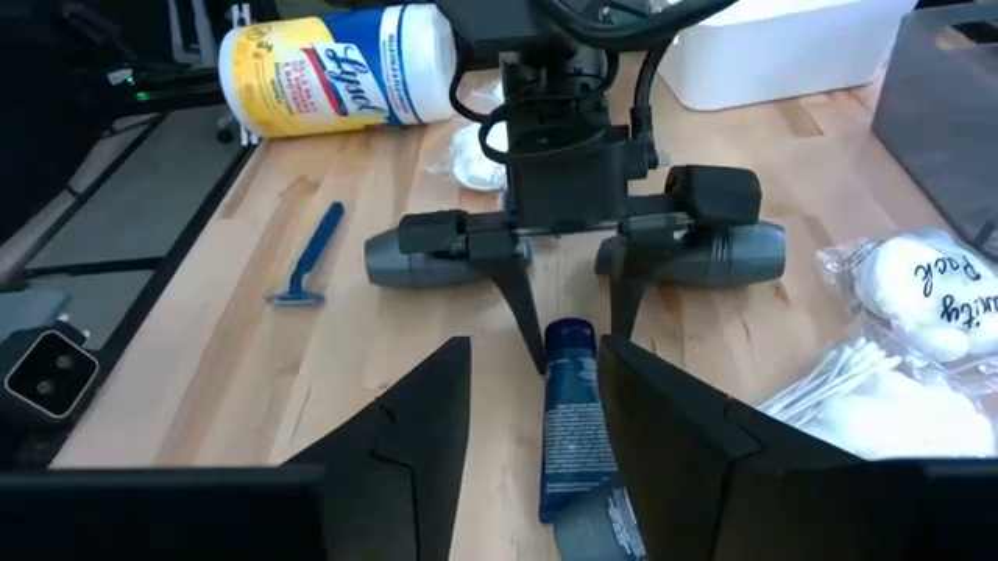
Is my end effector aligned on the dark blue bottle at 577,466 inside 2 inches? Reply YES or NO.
NO
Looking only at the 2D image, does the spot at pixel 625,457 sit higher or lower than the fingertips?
lower
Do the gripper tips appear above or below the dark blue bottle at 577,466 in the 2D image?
above
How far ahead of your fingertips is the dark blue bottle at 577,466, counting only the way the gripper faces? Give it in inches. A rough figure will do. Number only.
4
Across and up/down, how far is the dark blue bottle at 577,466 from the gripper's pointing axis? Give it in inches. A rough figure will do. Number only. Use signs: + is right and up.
1, -5
